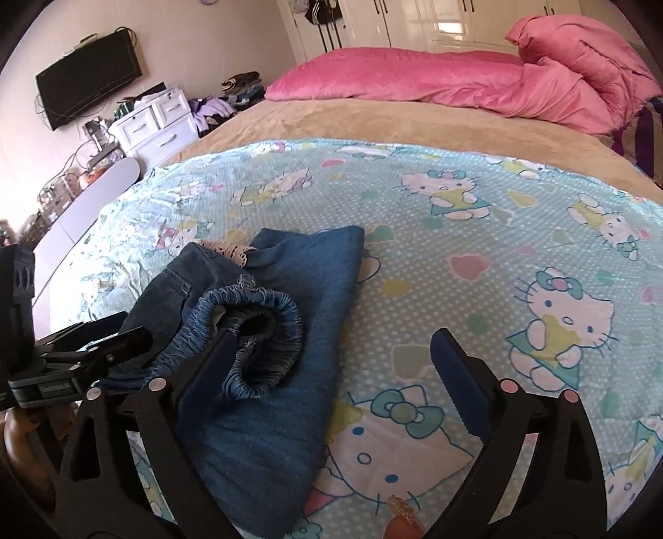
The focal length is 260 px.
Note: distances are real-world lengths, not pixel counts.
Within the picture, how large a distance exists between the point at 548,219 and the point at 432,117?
1.242 ft

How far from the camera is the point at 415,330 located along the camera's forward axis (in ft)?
0.535

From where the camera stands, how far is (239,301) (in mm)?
146

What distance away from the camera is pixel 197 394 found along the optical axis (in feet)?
0.237

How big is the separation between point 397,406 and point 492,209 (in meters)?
0.215

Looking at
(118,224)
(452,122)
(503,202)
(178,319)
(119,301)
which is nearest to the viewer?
(178,319)

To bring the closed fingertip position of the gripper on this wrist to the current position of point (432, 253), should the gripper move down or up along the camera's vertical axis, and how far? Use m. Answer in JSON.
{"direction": "up", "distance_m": 0.046}

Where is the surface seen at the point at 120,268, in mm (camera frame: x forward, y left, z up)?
(332, 366, -6)

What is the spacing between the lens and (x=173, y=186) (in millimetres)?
513

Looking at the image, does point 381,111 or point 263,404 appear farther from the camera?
point 381,111

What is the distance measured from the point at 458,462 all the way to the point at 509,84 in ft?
2.364

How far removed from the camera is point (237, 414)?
0.132m

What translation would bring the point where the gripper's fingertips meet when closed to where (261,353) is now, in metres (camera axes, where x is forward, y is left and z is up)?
(0.023, 0.046, -0.020)

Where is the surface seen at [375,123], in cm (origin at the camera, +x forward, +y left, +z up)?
(47.9, -9.3, 29.9)

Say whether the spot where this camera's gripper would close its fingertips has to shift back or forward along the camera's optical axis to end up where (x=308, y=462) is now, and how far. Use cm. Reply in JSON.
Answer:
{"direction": "back", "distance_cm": 2.3}

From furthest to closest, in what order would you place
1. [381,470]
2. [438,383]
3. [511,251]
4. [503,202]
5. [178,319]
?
[503,202] → [511,251] → [178,319] → [438,383] → [381,470]

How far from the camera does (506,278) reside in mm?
170

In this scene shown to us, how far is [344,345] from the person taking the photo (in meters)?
0.168

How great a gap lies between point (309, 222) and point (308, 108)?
677 mm

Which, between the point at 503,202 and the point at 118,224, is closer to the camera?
the point at 503,202

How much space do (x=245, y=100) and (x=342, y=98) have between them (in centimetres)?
149.3

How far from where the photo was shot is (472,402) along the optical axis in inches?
2.69

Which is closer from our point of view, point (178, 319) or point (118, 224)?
point (178, 319)

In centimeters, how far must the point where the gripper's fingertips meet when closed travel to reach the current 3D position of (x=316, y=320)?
3.7

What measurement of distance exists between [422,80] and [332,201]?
1.832ft

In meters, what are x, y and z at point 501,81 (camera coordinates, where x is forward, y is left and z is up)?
(0.401, -0.422, 0.455)

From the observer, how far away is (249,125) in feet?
2.425
